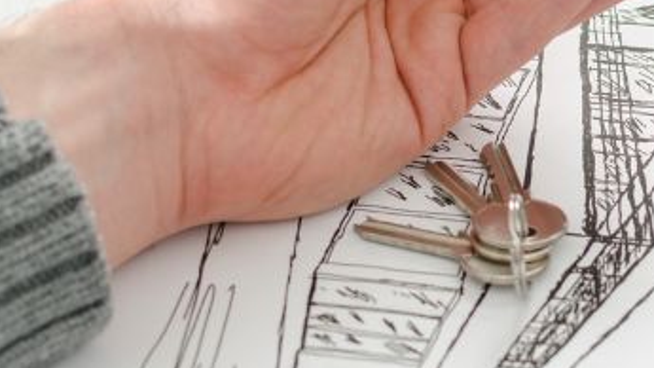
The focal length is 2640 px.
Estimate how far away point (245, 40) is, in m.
0.69
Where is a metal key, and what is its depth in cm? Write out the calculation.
Position in the image: (454, 251)
Edges: (355, 224), (541, 274)
Size in pixels = sqrt((541 - 355)**2 + (274 - 224)**2) = 193 px
Physical size ~ 4.8 cm
Depth = focal length * physical size / size in pixels = 2640 * 4.8 / 193 = 65.7 cm
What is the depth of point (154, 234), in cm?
66.7
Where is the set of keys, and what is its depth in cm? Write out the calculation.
Position in the image: (491, 228)
Edges: (355, 224), (565, 230)
Size in pixels = sqrt((565 - 355)**2 + (230 - 224)**2) = 210 px
Physical size ~ 5.3 cm
Depth = focal length * physical size / size in pixels = 2640 * 5.3 / 210 = 66.6 cm
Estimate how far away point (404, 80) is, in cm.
70.5
